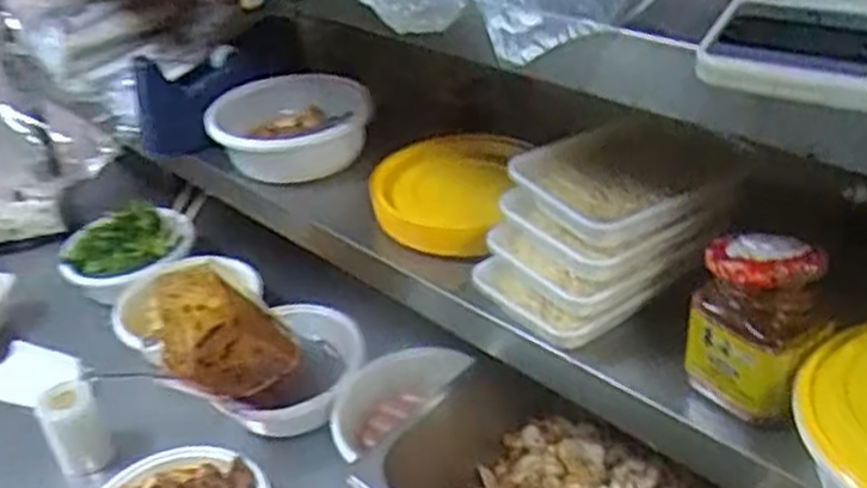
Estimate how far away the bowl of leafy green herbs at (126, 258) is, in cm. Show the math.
Endpoints: (70, 284), (177, 212)
Physical size ≈ 16.9 cm
Size in pixels = √((177 - 70)² + (284 - 212)²) = 129 px
Focal length ≈ 850 px
Distance = focal length × physical size / size in pixels = 850 × 16.9 / 129 = 111.4 cm
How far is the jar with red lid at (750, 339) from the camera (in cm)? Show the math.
Endpoints: (760, 233), (760, 422)
Physical size ≈ 12.0 cm
Size in pixels = 422 - 233 = 189 px
Distance = focal length × physical size / size in pixels = 850 × 12.0 / 189 = 54.0 cm
